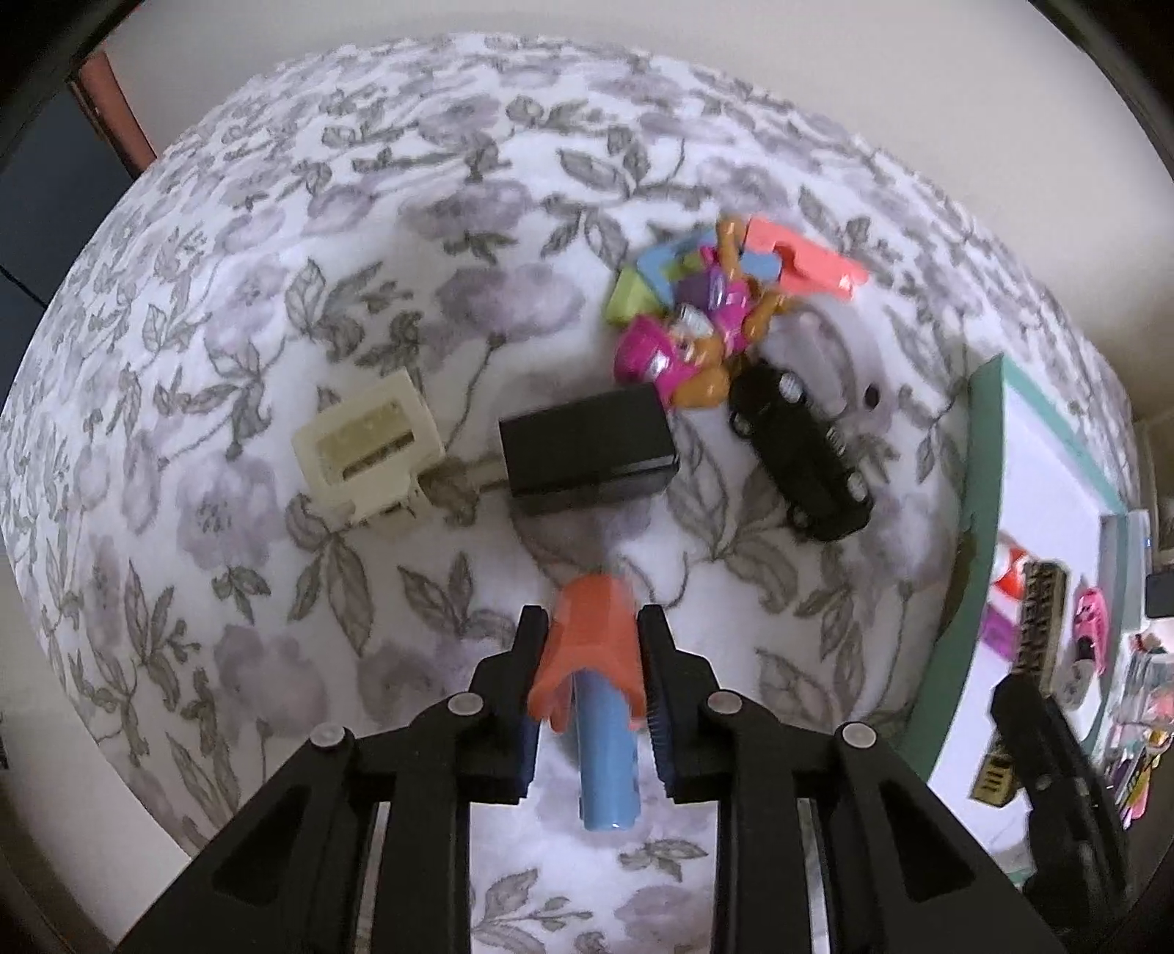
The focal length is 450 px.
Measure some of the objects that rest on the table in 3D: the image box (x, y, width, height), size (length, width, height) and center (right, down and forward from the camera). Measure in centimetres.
black box: [499, 384, 180, 130], [4.9, 3.0, 3.9], [0.0, -0.4, 14.9] cm
colorful plastic toy: [674, 247, 109, 111], [3.7, 3.2, 4.1], [5.3, -6.6, 16.7] cm
cream plastic part: [292, 369, 153, 167], [5.1, 4.6, 2.8], [-7.5, -0.5, 15.1] cm

